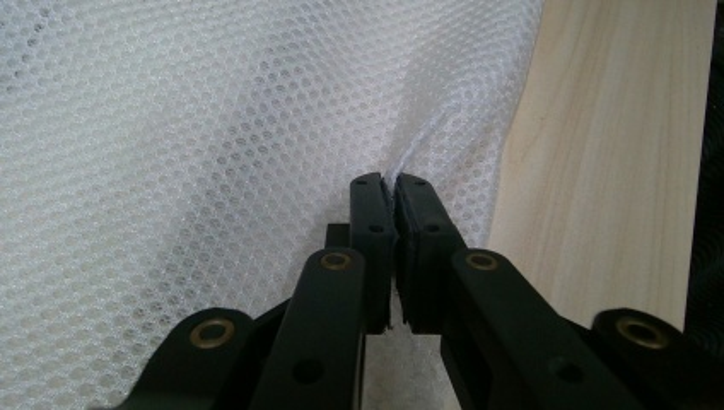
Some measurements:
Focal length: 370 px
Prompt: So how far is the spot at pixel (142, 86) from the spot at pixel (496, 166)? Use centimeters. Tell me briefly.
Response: 11 cm or so.

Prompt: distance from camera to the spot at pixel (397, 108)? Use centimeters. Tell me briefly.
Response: Around 11 cm.

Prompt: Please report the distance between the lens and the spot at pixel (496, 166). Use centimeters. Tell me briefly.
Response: Looks like 12 cm.

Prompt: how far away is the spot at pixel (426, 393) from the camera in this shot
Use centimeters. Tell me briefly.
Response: Close to 10 cm.

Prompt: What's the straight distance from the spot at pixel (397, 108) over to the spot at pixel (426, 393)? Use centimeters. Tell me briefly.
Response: About 8 cm apart.

